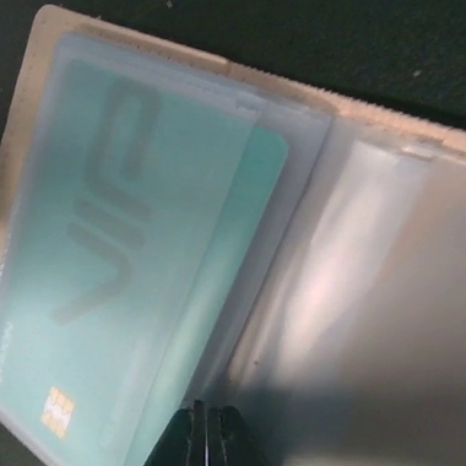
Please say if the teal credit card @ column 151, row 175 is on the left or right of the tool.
Left.

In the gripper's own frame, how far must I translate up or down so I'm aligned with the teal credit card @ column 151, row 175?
Up by 46 mm.

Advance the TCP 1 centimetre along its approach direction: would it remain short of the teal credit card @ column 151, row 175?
Yes.

